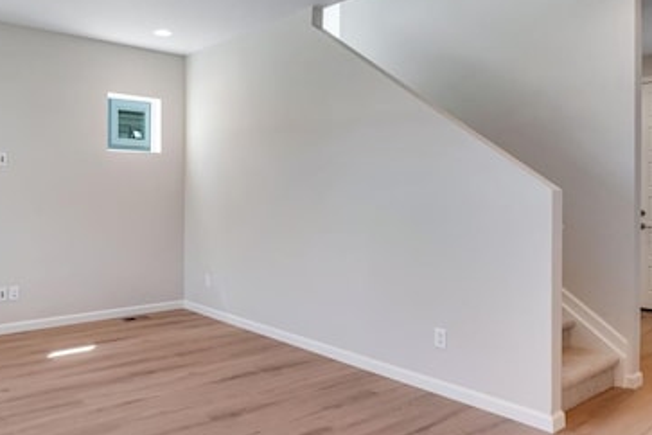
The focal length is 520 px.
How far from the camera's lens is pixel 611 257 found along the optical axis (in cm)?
381

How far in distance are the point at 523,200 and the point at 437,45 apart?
213 cm

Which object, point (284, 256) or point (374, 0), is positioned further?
point (374, 0)

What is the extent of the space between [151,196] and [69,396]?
2467 millimetres

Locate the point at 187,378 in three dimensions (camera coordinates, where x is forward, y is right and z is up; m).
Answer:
(3.44, -0.94, -1.07)

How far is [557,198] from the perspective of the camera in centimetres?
298

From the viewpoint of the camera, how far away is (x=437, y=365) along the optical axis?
3.47 metres

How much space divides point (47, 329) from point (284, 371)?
227cm

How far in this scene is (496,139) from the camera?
14.1 feet

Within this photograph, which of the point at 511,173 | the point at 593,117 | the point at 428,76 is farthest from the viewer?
the point at 428,76

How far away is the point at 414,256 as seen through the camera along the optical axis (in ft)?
11.6

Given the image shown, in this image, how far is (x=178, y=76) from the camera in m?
5.26

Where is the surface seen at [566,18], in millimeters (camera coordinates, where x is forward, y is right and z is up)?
(3871, 1611, 1379)

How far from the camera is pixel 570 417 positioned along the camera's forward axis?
3223 mm

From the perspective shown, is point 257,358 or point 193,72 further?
point 193,72

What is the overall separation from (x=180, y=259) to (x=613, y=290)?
3.72m

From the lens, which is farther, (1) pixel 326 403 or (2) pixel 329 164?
(2) pixel 329 164

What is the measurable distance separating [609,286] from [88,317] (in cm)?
416

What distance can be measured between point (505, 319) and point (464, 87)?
6.85ft

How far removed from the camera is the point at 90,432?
2.59m

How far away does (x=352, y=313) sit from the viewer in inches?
153

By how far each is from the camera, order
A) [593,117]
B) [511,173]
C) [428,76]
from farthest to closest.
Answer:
[428,76] > [593,117] > [511,173]

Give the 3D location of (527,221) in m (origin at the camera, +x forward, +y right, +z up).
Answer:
(3.06, 1.05, -0.01)
